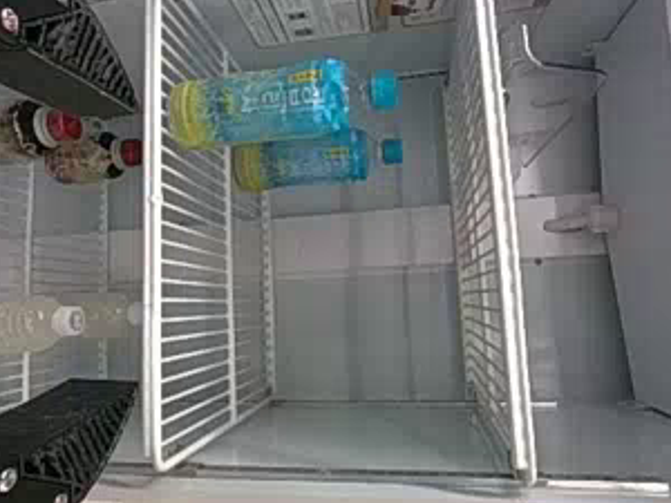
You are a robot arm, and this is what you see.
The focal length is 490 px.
Find the difference in distance from the camera, point x=106, y=251 versus point x=537, y=331.
A) 4.0 inches
B) 2.0 inches
A
how far is point x=184, y=137 from point x=587, y=217 in real life
A) 29.6 inches
B) 19.7 inches
B
Can you tell how far point x=184, y=137 is from the camera?
A) 17.2 inches
B) 29.9 inches
A
What's the camera depth reading for point x=587, y=217?
A) 39.7 inches
B) 101.9 inches
C) 24.8 inches
D) 63.6 inches
C
Looking at this photo, what's the depth of point x=596, y=171?
A) 26.6 inches
B) 6.5 inches
C) 13.2 inches
A
Estimate the distance between the camera and point x=464, y=307.
A) 16.6 inches
B) 26.5 inches
B
Say how far point x=596, y=171 is from point x=537, y=331.
A) 16.2 inches
B) 9.2 inches
B
What distance separates point x=370, y=57 from the camera?
A) 59.2 inches
B) 90.3 inches
C) 25.4 inches
D) 38.8 inches
C
